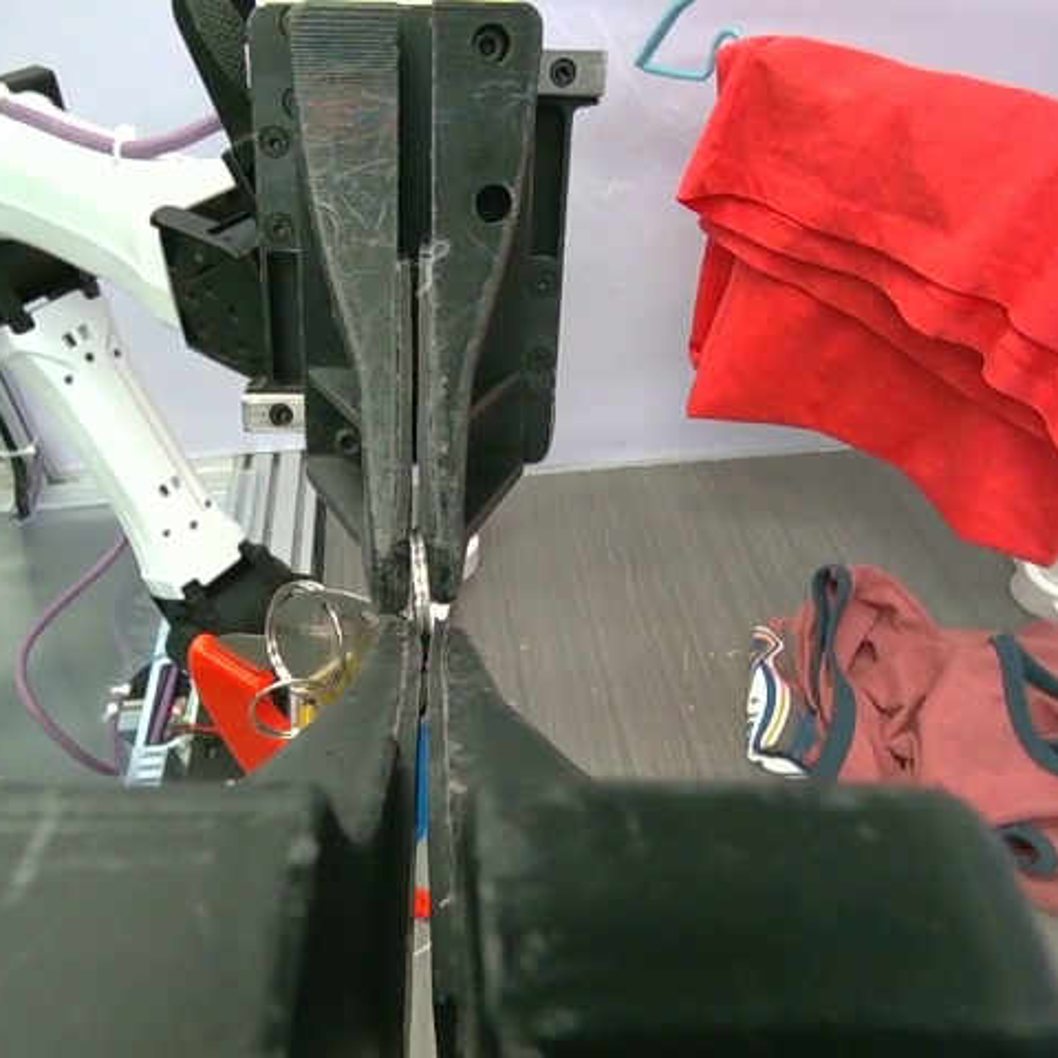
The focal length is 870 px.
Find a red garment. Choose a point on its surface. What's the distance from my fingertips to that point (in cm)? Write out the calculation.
Where the fingertips would meet: at (425, 642), depth ~ 14.9 cm
Red garment: at (957, 263), depth ~ 48.8 cm
Ahead = object depth - fingertip depth = 48.8 - 14.9 = 33.9 cm
Right of the fingertips ~ 29.8 cm
Down from the fingertips ~ -17.5 cm
Distance = sqrt(ahead**2 + right**2 + down**2) = sqrt(33.9**2 + 29.8**2 + (-17.5)**2) = 48.4 cm
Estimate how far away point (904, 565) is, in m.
0.745
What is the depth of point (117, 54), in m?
0.655
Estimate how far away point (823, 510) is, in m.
0.804
